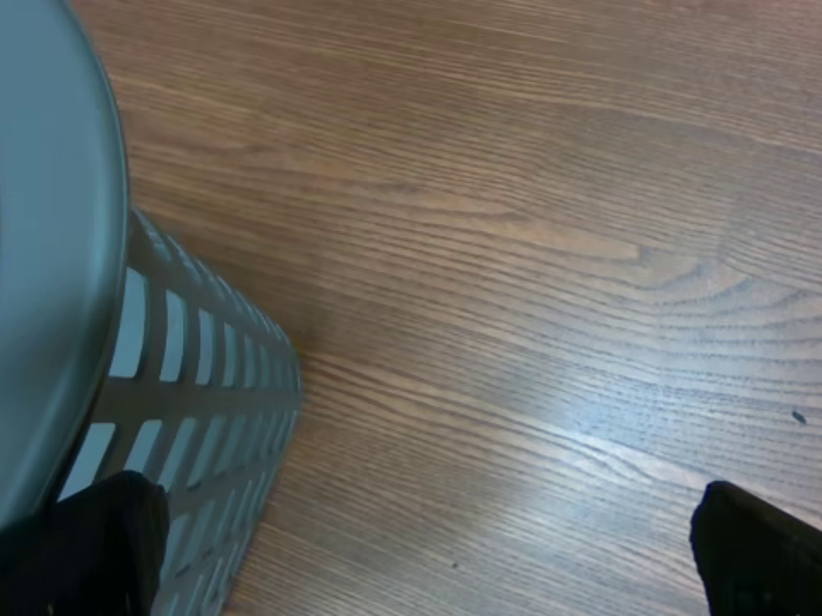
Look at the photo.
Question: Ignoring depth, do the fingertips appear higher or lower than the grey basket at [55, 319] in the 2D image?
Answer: Lower

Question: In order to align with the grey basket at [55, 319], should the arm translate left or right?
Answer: Left

